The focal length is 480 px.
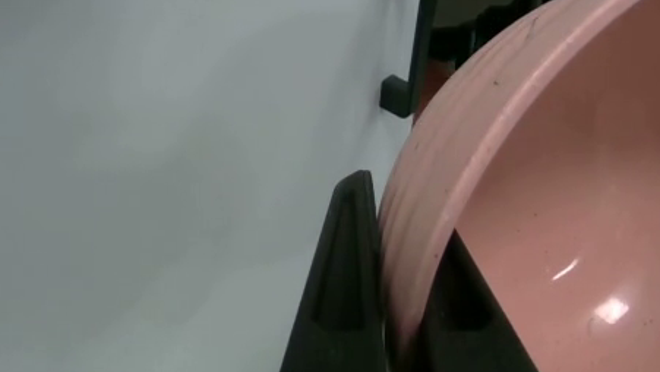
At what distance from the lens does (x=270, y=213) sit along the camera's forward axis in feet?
0.93

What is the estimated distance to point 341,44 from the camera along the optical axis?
0.25m

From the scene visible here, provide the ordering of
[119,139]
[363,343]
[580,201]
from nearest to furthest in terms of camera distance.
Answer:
1. [363,343]
2. [580,201]
3. [119,139]

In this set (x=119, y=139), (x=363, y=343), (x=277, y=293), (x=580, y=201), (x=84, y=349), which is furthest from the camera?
(x=277, y=293)

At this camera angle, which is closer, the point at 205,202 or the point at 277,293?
the point at 205,202

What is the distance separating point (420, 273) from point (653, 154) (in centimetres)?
10.5

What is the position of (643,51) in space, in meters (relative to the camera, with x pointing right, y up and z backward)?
(0.076, 0.032, -0.116)

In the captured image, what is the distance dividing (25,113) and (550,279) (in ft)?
0.56

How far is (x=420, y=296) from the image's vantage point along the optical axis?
78mm

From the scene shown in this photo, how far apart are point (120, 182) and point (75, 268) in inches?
1.60

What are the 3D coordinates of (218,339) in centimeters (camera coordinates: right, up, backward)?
(-7.1, -10.0, -31.0)

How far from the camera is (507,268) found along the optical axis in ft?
0.47

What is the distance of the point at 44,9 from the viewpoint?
0.14 m

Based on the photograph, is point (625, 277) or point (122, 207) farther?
point (122, 207)

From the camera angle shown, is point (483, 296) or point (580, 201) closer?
point (483, 296)

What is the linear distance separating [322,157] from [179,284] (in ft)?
0.36

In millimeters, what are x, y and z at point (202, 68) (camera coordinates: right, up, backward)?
(-49, 45, -194)

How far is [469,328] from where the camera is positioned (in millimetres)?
81

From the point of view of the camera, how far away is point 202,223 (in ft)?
0.80

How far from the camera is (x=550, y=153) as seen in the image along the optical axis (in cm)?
13.4

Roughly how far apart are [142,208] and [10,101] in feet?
0.23

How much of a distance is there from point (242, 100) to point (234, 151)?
0.03 metres

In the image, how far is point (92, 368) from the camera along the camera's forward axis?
0.771 ft
